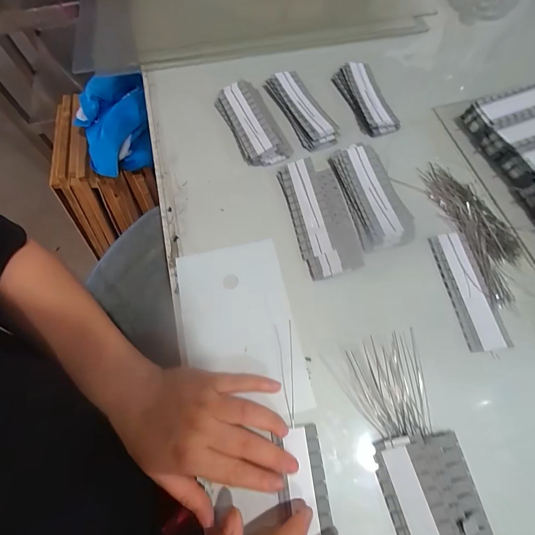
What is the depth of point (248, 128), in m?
0.40
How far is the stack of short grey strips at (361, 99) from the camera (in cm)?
42.9
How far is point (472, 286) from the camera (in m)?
0.32
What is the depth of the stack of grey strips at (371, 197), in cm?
36.5
